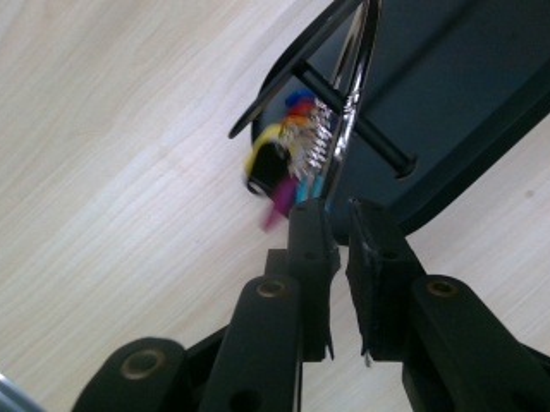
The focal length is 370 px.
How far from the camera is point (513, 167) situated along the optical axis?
0.906ft

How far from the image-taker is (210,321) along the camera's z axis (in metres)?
0.299

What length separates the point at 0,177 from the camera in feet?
0.931

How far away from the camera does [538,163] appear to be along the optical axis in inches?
10.85

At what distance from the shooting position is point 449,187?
278mm

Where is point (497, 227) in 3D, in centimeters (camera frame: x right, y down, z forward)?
(17.7, 1.7, 28.4)

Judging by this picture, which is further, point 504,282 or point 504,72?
point 504,282

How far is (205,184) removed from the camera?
0.282 m

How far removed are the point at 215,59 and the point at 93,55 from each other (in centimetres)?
8.5

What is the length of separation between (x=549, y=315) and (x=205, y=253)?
287 millimetres

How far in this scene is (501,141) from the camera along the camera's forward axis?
10.70 inches

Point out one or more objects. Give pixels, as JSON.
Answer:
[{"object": "ring", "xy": [348, 110]}]

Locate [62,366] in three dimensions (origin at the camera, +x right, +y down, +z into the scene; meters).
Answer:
(-0.168, 0.128, 0.307)

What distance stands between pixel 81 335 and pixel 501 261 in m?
0.339

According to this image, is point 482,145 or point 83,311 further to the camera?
point 83,311

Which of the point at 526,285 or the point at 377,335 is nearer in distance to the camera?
the point at 377,335

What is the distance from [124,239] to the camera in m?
0.290

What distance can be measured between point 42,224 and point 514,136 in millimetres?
363
